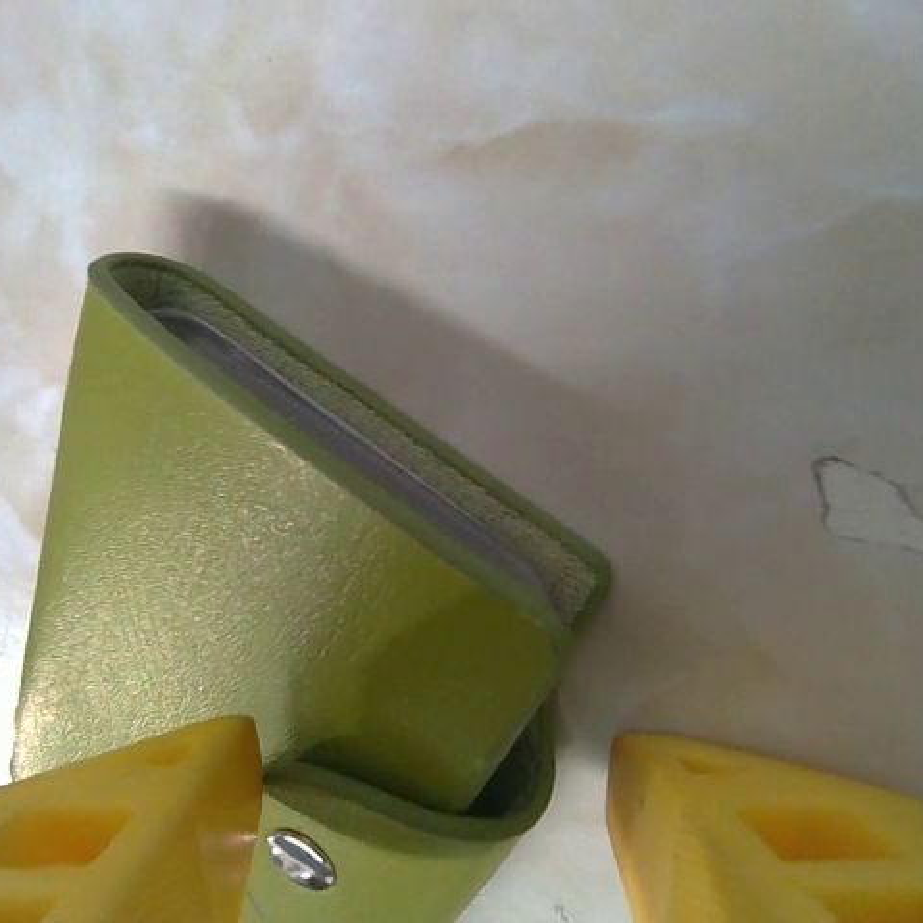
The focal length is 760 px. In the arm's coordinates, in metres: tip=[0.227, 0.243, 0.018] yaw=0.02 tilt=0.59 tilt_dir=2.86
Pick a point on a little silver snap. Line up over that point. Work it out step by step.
Little silver snap: at (299, 860)
Where the gripper would land: (443, 755)
Error right in the picture ≈ -0.015 m
Error up in the picture ≈ -0.017 m
Picture right, in the arm's axes = (cos(yaw), sin(yaw)) = (cos(0.02), sin(0.02)) = (1.000, 0.020)
Picture up, in the arm's axes = (-sin(yaw), cos(yaw)) = (-0.020, 1.000)
Move = error right * picture right + error up * picture up = -0.015 * (1.000, 0.020) + (-0.017) * (-0.020, 1.000) = (-0.015, -0.017) m
Target = tip + move = (0.227, 0.243) + (-0.015, -0.017) = (0.212, 0.226) m
Length of the move = sqrt((-0.015)^2 + (-0.017)^2) = 0.023 m
Lined up before moving (within 0.02 m)? 0.023 >= 0.02, so no
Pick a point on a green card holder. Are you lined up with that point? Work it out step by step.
Green card holder: at (304, 595)
Where the gripper would land: (443, 755)
Error right in the picture ≈ -0.012 m
Error up in the picture ≈ 0.023 m
Picture right, in the arm's axes = (cos(yaw), sin(yaw)) = (cos(0.02), sin(0.02)) = (1.000, 0.020)
Picture up, in the arm's axes = (-sin(yaw), cos(yaw)) = (-0.020, 1.000)
Move = error right * picture right + error up * picture up = -0.012 * (1.000, 0.020) + 0.023 * (-0.020, 1.000) = (-0.012, 0.023) m
Target = tip + move = (0.227, 0.243) + (-0.012, 0.023) = (0.215, 0.266) m
Length of the move = sqrt((-0.012)^2 + 0.023^2) = 0.026 m
Lined up (within 0.02 m)? 0.026 >= 0.02, so no
